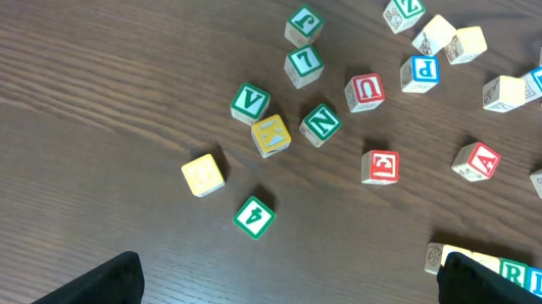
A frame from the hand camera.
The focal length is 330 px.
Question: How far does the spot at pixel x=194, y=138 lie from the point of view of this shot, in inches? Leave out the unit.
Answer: 13.7

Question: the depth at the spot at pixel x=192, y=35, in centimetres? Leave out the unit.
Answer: 37.2

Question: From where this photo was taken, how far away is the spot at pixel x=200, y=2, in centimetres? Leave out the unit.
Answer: 38.1

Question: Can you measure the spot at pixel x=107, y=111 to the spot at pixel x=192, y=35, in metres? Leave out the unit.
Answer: 0.121

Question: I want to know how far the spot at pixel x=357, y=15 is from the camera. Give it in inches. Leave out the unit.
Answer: 15.3

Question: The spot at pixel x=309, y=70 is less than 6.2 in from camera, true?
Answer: No.

